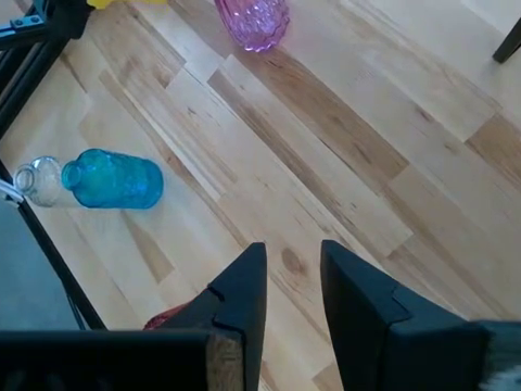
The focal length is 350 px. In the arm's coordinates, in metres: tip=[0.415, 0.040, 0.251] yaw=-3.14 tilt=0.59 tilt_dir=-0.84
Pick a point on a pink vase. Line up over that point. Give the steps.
Pink vase: at (256, 17)
Spot straight below the gripper: (378, 231)
Error right in the image ~ -0.110 m
Error up in the image ~ 0.218 m
Image right, in the arm's axes = (cos(yaw), sin(yaw)) = (cos(-3.14), sin(-3.14)) = (-1.000, -0.002)
Image up, in the arm's axes = (-sin(yaw), cos(yaw)) = (0.002, -1.000)
Move = error right * image right + error up * image up = -0.110 * (-1.000, -0.002) + 0.218 * (0.002, -1.000) = (0.110, -0.218) m
Target = tip + move = (0.415, 0.040) + (0.110, -0.218) = (0.525, -0.178) m
Distance to move = sqrt(0.110**2 + (-0.218)**2) = 0.244 m
Lined up already (within 0.02 m)? 0.244 >= 0.02, so no
